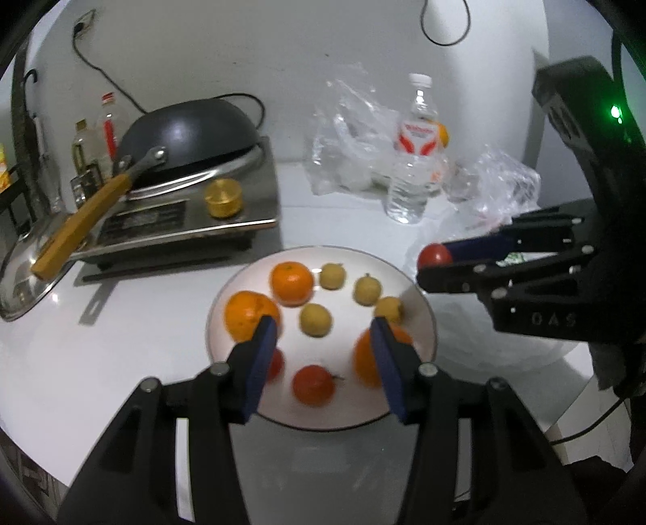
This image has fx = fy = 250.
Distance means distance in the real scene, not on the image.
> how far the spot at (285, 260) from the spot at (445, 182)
The estimated distance from the spot at (445, 182) to the spot at (285, 260) is 16.1 inches.
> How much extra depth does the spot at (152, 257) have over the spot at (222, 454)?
The depth of the spot at (152, 257) exceeds that of the spot at (222, 454) by 8.8 inches.
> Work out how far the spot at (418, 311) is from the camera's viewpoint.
The estimated depth of the spot at (418, 311) from the camera is 7.6 inches.
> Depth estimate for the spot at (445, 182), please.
The scene depth at the spot at (445, 182) is 18.1 inches.
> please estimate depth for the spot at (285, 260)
The camera sees the spot at (285, 260) at a depth of 9.5 inches.
